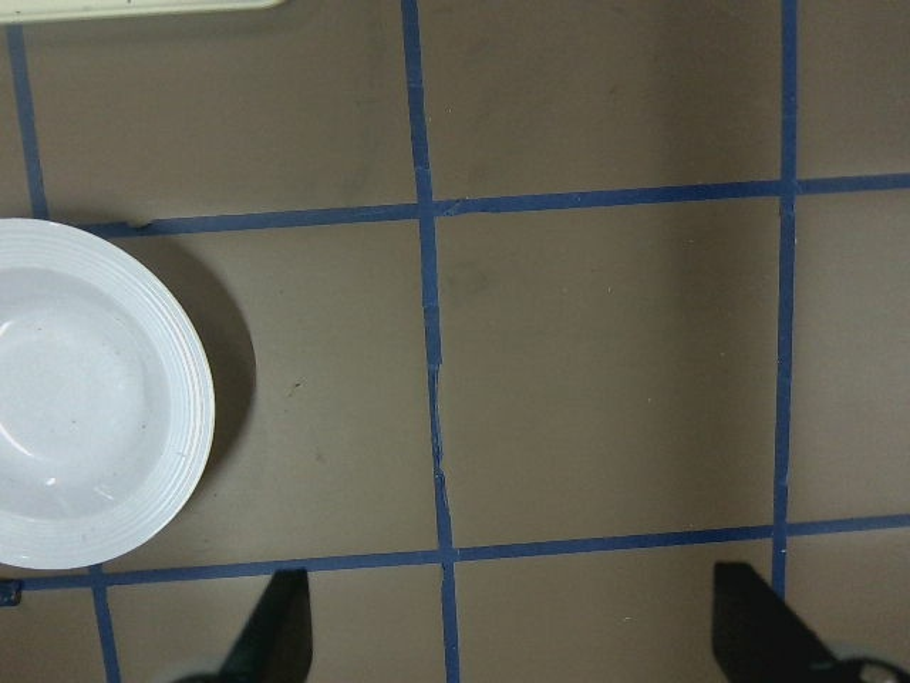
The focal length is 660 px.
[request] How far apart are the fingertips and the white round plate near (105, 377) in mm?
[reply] About 368 mm
